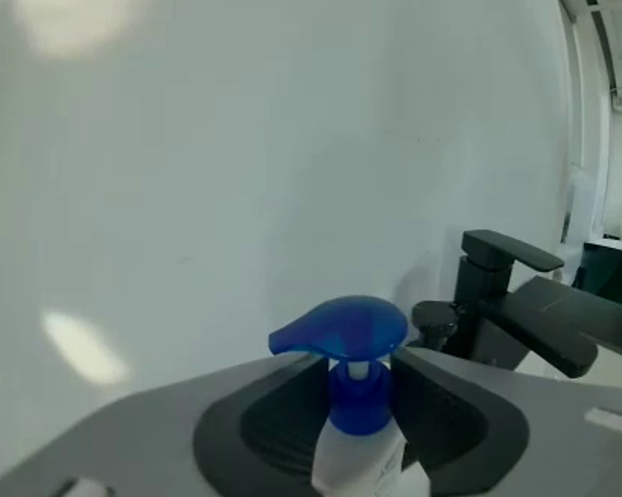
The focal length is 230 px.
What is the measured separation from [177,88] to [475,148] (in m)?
0.298

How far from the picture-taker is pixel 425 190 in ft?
0.671

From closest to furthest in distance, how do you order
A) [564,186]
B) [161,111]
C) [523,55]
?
1. [161,111]
2. [523,55]
3. [564,186]

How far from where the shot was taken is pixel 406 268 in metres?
0.224

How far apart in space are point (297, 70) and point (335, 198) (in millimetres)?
97

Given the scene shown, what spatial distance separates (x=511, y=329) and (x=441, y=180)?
0.164 metres

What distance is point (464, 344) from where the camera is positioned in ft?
0.681

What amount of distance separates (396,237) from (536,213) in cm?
41.5

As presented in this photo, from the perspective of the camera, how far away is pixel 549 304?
0.296 metres

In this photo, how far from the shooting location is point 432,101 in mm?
179

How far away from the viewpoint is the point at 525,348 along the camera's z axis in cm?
23.3

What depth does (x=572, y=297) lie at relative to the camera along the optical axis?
29.1 cm

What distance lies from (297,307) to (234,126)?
0.457 ft

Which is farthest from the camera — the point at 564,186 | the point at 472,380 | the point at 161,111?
the point at 564,186

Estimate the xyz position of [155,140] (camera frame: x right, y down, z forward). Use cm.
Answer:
(-9.5, -6.2, 12.2)

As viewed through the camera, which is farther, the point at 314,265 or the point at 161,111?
the point at 314,265

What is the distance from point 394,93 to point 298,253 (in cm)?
15.8

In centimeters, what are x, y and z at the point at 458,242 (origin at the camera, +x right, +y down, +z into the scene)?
(18.2, -0.7, 24.7)

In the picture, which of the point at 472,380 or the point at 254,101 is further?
the point at 254,101

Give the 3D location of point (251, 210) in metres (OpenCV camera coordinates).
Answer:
(-0.040, -0.025, 0.154)

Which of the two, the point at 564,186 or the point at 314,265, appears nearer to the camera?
the point at 314,265

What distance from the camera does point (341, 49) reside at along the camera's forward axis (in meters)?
0.140

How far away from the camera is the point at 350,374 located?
90mm
